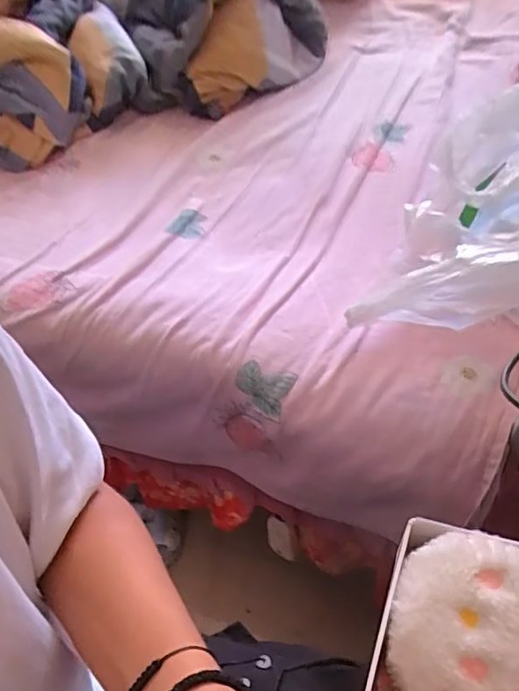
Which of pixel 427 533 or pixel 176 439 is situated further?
pixel 176 439

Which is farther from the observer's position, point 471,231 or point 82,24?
point 82,24

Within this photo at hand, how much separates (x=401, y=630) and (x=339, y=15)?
134.7 centimetres

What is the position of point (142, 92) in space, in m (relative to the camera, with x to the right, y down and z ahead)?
(-0.204, -0.413, 1.141)

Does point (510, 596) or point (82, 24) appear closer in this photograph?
point (510, 596)

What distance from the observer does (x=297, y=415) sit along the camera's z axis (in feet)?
2.241

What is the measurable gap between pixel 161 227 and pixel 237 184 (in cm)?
15.7

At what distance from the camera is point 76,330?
777mm

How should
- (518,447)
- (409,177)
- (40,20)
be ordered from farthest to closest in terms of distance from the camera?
1. (40,20)
2. (409,177)
3. (518,447)

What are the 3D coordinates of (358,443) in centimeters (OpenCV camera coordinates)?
(11.4, 11.9, 65.4)

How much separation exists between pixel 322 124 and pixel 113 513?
34.38 inches

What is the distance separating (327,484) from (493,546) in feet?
1.436

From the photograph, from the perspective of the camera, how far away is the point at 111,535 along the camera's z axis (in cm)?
33.0

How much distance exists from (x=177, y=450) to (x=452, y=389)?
15.41 inches

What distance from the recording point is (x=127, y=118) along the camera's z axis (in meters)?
1.175

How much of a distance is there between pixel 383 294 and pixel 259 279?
18.9 centimetres

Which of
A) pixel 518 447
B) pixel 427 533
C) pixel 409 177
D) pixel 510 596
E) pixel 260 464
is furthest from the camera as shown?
pixel 409 177

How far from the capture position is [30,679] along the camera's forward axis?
0.273 metres

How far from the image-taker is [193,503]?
3.249ft

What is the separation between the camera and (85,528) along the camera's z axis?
0.333 m

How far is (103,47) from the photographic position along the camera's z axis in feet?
3.714

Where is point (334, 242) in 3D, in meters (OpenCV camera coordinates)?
(0.108, -0.132, 0.883)

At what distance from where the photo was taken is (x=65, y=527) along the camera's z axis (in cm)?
33.3
